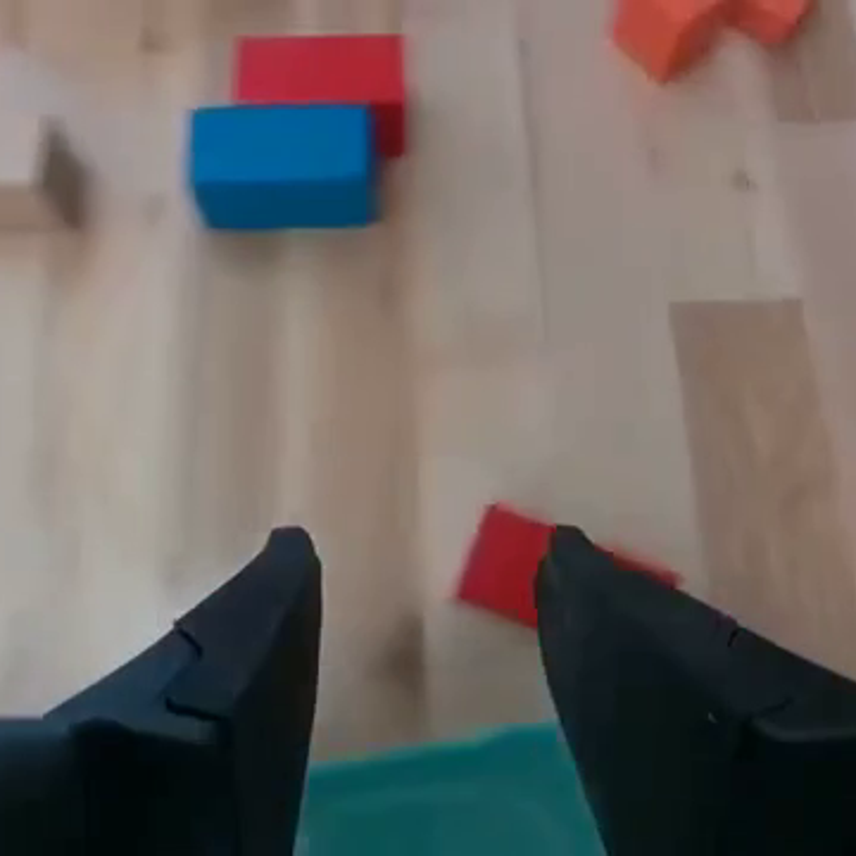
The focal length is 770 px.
1. How much more must the gripper move forward for its fingers to be level with the small red wooden block near (507, 550)?
In the pointing direction, the distance still to close between the jaws and the small red wooden block near (507, 550) is 0.10 meters.
2. Is the teal-green tray near (476, 797) beyond where the jaws end up after a 0.2 meters advance along their pointing direction?
No
3. In which lateral direction, left or right, does the teal-green tray near (476, 797) sit relative to the gripper?
To center on the teal-green tray near (476, 797), the arm must translate right.
4. For alignment with the small red wooden block near (507, 550), what lateral step should the arm take?
The left/right displacement of the small red wooden block near (507, 550) relative to the tool tip is 0.03 meters right.
5. Based on the wrist camera, what up or down move of the end effector aligns it with the teal-green tray near (476, 797)?
On the wrist cam picture, the teal-green tray near (476, 797) is away from where the fingers aim, vertically, by 0.12 meters down.
